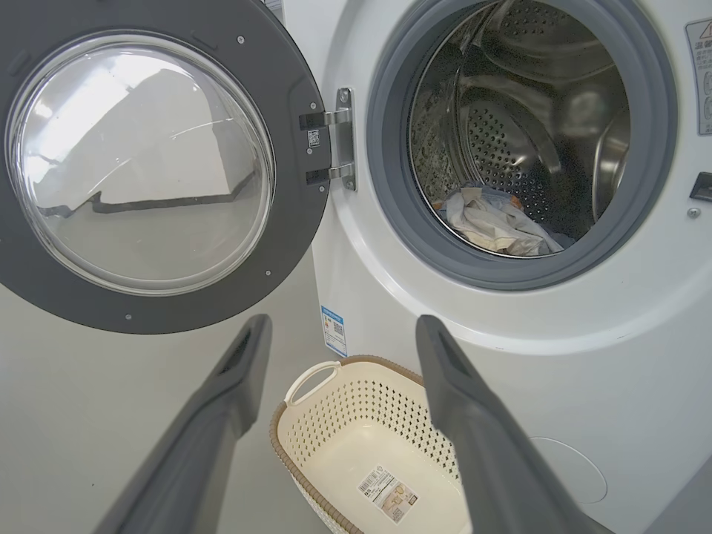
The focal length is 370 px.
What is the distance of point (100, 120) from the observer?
1.079 ft

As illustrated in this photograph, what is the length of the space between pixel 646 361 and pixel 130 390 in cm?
82.5

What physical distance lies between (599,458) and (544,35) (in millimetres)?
572

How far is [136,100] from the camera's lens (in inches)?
13.25

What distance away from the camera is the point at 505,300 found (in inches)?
17.54

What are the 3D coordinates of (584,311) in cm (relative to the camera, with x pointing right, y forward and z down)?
(23.1, 38.3, 4.5)

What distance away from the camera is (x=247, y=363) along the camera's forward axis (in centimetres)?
7.8

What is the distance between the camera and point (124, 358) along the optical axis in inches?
30.77

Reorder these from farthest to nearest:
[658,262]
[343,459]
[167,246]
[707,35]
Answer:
1. [343,459]
2. [167,246]
3. [658,262]
4. [707,35]

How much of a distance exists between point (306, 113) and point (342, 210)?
15.8 centimetres

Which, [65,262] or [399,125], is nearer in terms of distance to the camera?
[65,262]

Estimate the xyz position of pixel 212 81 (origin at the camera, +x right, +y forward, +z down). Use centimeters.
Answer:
(-14.9, 36.4, -19.3)

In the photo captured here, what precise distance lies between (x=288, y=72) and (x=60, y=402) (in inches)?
30.28

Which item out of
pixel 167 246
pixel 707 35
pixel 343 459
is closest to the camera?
pixel 707 35

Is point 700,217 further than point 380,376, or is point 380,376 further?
point 380,376

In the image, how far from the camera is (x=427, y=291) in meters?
0.525

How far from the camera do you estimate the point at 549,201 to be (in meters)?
0.670

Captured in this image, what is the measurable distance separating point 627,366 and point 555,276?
10.5 centimetres

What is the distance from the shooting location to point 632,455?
0.391 meters

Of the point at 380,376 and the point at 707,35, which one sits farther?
the point at 380,376

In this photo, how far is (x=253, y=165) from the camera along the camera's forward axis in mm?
430

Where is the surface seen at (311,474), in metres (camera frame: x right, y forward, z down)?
(-0.068, 0.549, 0.316)

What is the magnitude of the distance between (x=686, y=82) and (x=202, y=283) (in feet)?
1.698
